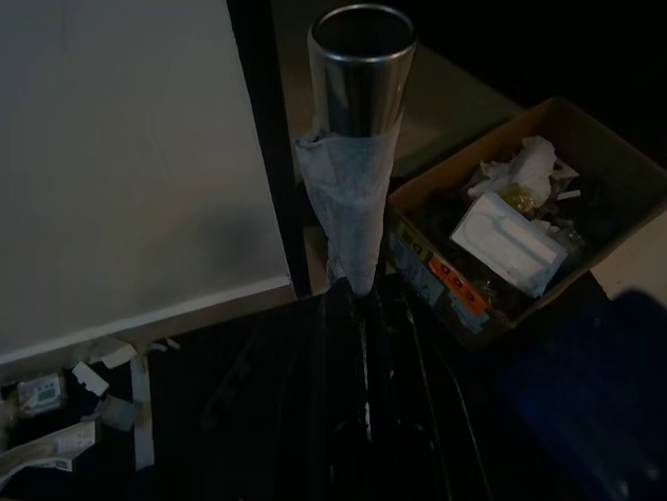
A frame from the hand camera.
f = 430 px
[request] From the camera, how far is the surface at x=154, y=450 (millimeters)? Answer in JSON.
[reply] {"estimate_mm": 672}
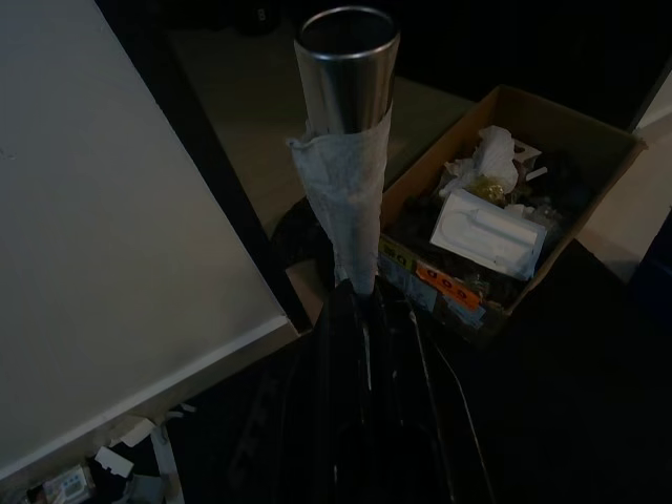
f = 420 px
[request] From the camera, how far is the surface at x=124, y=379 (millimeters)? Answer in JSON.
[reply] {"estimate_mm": 649}
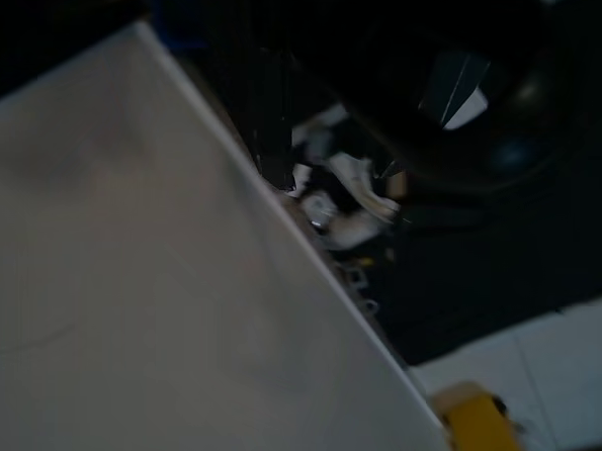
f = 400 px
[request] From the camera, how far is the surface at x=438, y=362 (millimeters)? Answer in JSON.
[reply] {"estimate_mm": 1165}
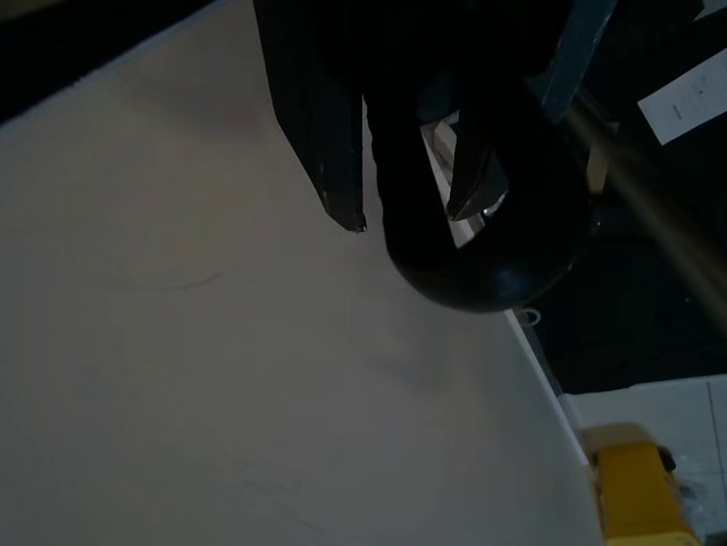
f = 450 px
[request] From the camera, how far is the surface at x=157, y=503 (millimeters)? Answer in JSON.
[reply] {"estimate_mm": 204}
